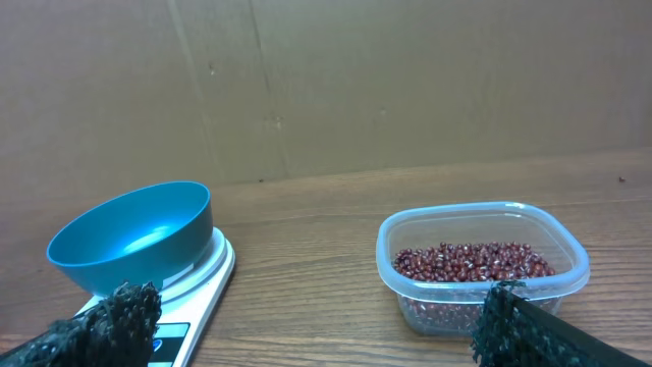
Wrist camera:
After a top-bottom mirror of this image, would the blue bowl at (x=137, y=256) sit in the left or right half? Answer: left
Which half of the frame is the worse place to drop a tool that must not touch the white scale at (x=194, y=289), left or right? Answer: left
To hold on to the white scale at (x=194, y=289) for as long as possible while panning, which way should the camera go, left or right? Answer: left
